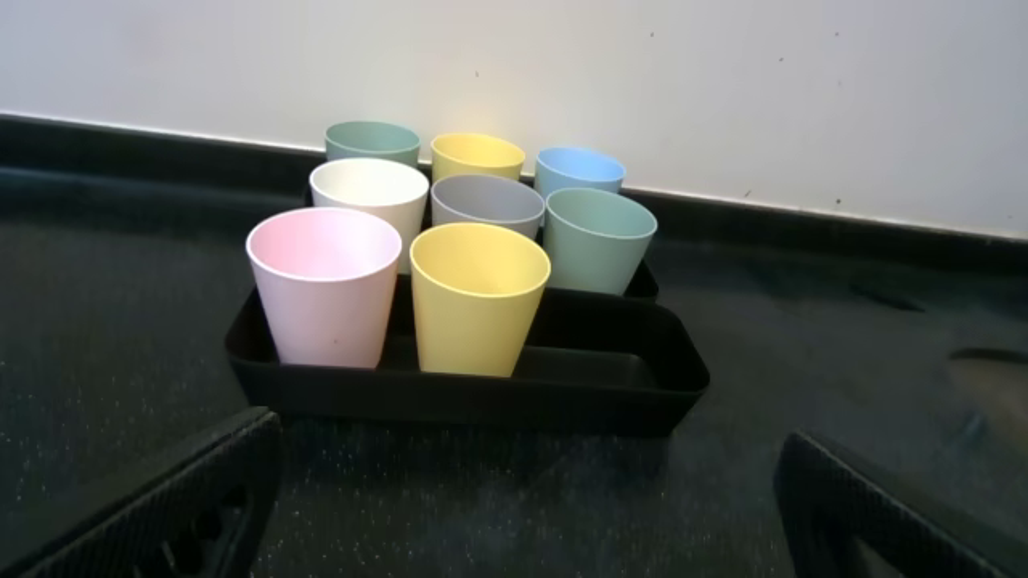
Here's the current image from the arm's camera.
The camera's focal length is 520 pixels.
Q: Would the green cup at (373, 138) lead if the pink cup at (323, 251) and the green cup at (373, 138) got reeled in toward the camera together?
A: no
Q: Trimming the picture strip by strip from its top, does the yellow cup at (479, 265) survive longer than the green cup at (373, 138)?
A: yes
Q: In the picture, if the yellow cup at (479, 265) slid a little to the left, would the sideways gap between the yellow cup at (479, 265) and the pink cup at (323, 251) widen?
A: no
